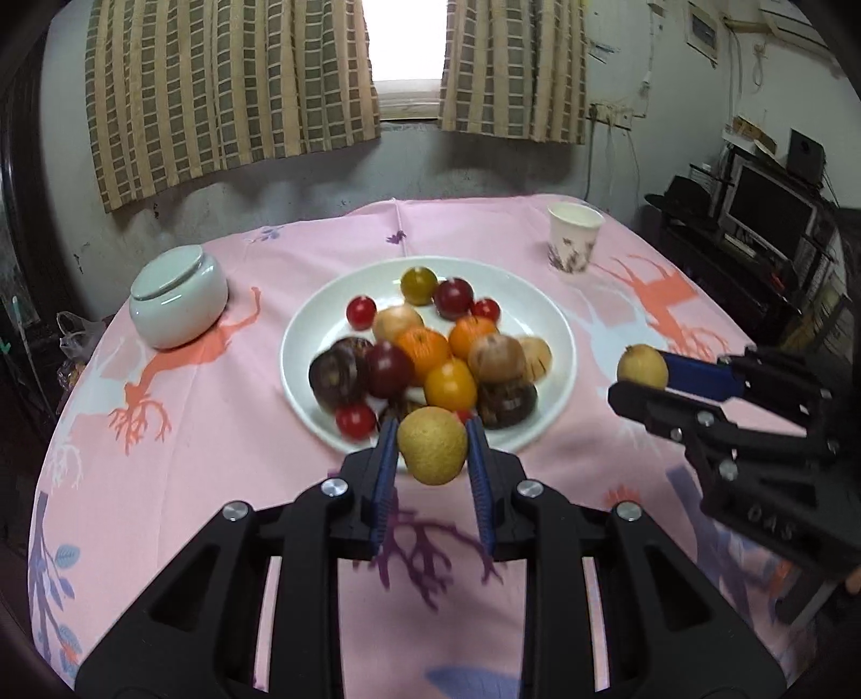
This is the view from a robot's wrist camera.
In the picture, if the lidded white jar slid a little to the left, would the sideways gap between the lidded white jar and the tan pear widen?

Yes.

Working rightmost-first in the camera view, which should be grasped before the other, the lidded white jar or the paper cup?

The paper cup.

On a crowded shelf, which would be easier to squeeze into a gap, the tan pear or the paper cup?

The tan pear.

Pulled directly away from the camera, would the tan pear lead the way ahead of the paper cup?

No.

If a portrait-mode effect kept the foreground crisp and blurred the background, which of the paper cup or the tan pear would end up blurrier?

The paper cup.

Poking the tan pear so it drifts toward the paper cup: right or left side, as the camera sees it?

Left.

